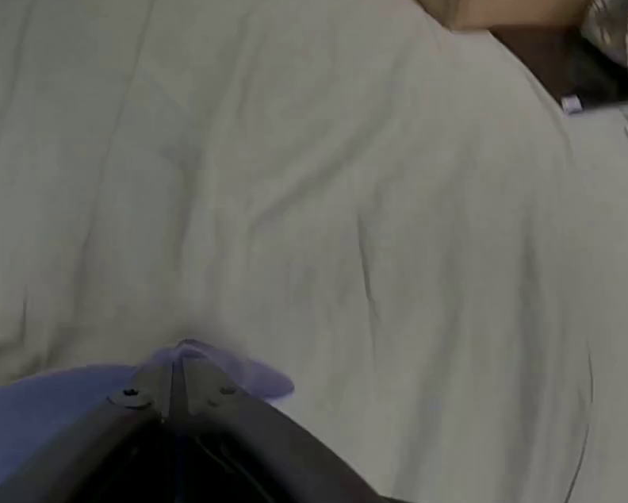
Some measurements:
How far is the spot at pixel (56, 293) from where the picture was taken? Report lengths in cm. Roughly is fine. approximately 29 cm
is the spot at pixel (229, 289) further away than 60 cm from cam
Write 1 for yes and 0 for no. 0
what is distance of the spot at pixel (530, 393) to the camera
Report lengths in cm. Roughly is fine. approximately 30 cm
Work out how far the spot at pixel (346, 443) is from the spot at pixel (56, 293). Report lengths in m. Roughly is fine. approximately 0.23 m
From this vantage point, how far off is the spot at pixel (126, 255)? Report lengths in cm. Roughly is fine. approximately 32 cm
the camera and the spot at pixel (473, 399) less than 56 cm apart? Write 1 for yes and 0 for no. 1
